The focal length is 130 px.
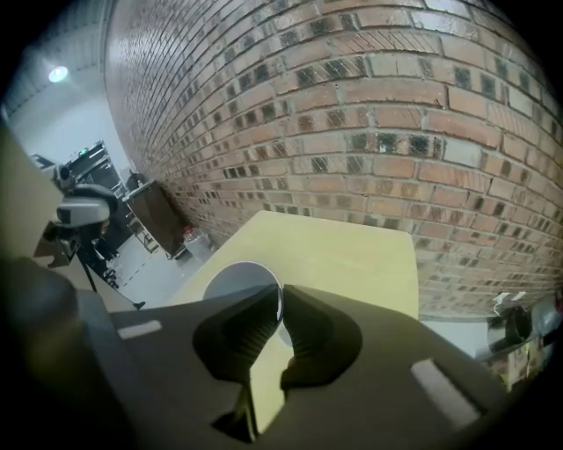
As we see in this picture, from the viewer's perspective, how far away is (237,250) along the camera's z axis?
446mm

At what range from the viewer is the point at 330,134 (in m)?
0.298

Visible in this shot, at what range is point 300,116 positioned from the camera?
302 millimetres

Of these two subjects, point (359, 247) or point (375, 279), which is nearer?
point (375, 279)

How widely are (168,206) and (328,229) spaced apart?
70.39 inches

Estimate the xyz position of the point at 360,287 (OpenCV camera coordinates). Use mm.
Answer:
(180, 156, 257)

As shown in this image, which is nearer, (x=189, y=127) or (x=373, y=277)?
(x=373, y=277)

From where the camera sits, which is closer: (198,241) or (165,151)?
(165,151)

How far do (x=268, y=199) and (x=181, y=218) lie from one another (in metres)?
1.711

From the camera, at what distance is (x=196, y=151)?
608 mm

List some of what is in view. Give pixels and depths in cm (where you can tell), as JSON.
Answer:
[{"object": "table", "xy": [352, 250], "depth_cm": 34.3}, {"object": "brick wall", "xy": [352, 115], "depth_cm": 24.2}, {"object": "cup", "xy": [231, 284]}]

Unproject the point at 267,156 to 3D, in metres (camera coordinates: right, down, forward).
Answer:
(-0.046, -0.216, 0.435)

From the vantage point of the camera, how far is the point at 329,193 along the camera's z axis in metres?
0.408

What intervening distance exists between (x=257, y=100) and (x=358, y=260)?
541 mm

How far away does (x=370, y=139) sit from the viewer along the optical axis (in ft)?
0.836

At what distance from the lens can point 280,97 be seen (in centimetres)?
28.9

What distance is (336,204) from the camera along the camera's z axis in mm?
417

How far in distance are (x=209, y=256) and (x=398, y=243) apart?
62.84 inches
